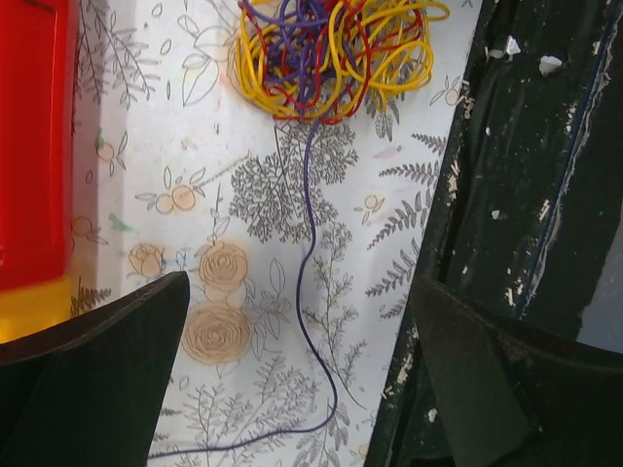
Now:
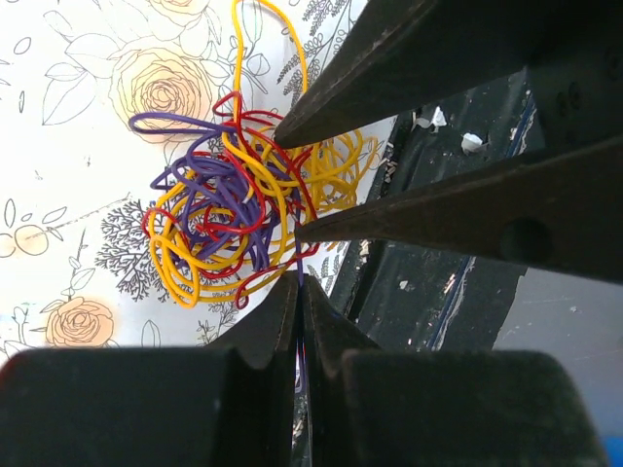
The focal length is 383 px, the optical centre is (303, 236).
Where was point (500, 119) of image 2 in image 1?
[579, 35]
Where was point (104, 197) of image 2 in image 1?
[231, 159]
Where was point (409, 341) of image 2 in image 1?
[508, 271]
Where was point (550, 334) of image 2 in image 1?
out of view
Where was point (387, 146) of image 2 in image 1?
[463, 84]
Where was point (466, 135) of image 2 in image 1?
[543, 58]
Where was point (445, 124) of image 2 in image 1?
[519, 51]
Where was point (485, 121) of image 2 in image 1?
[562, 40]
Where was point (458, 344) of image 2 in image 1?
[561, 271]
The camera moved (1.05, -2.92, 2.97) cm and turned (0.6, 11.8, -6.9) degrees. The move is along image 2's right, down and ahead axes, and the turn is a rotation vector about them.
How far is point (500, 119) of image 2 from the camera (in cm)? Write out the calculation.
Same point in image 1: (579, 35)
Lens distortion: small
Corrected for the turn = (579, 35) rotated by (-0.6, -11.8, 6.9) degrees = (491, 89)
Shift in y = 89 - 119 = -30 px
Pixels from centre = 89 - 236 = -147 px
Depth = (focal length × move down - pixels from centre × move ahead) / shift = (383 × (-2.92) - (-147) × 2.97) / (-30) = (-1118.36 - (-436.59)) / (-30) = -681.77 / (-30) = 22.7 cm
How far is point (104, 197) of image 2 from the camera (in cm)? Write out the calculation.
Same point in image 1: (231, 159)
Lens distortion: small
Corrected for the turn = (231, 159) rotated by (-0.6, -11.8, 6.9) degrees = (156, 145)
Shift in x = 156 - 104 = 52 px
Pixels from centre = 156 - 303 = -147 px
Depth = (focal length × move right - pixels from centre × move ahead) / shift = (383 × 1.05 - (-147) × 2.97) / 52 = (402.15 - (-436.59)) / 52 = 838.74 / 52 = 16.1 cm
